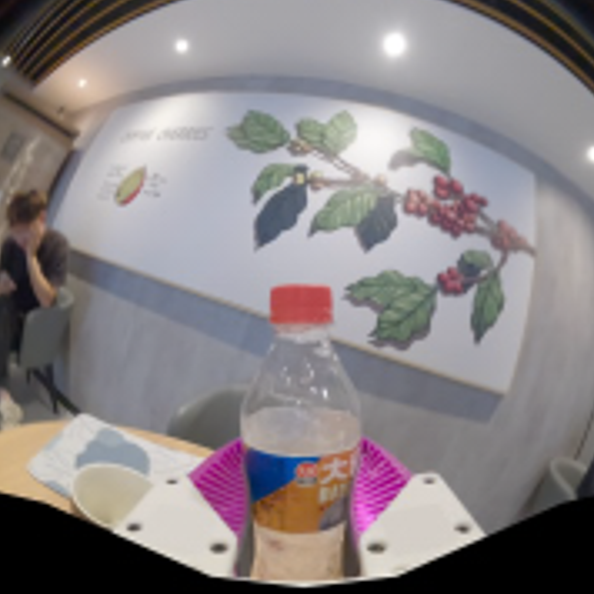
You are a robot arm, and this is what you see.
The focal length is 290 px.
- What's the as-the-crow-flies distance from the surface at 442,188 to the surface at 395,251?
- ~41.2 cm.
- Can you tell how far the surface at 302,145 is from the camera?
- ~128.7 cm.
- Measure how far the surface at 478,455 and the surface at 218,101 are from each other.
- ~236.9 cm.
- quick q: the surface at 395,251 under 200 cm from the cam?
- Yep.
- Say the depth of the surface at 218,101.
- ~142.5 cm.
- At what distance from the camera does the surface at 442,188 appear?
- ~116.5 cm.
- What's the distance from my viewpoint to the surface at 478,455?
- ~101.2 cm.
